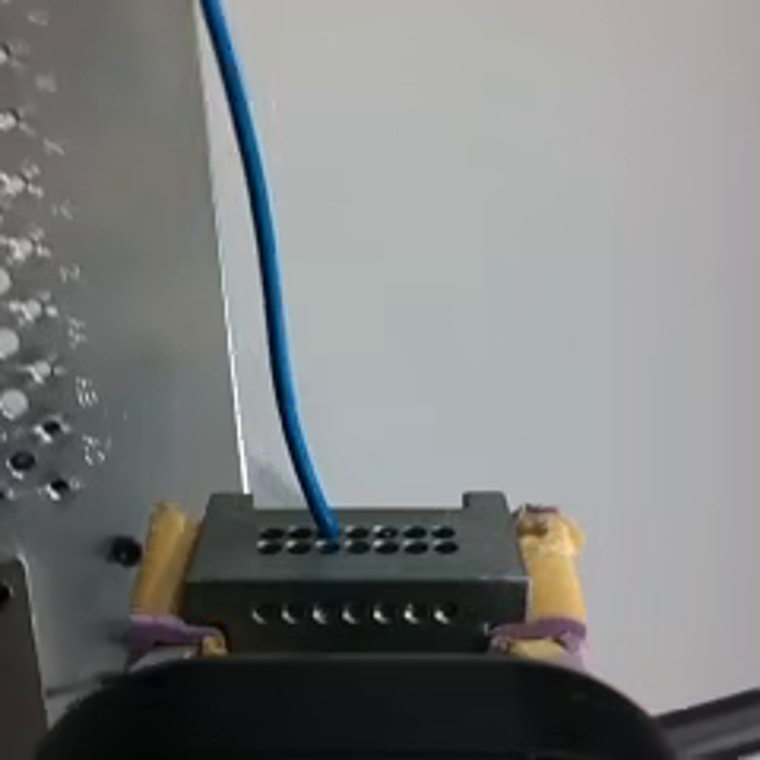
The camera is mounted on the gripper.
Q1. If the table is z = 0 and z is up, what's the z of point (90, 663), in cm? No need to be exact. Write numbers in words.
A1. Two centimetres.

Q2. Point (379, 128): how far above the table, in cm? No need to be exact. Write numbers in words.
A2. Zero centimetres.

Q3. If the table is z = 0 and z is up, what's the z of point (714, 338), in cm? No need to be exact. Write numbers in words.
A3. Zero centimetres.

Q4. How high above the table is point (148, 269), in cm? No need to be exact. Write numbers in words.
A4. Two centimetres.

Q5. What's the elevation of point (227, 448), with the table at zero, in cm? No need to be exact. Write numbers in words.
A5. Two centimetres.

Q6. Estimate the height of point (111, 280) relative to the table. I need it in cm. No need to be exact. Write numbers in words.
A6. Two centimetres.

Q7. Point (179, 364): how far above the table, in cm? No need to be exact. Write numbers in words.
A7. Two centimetres.

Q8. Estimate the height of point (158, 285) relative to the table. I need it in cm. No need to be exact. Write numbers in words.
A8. Two centimetres.

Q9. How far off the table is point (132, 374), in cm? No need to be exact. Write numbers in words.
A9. Two centimetres.

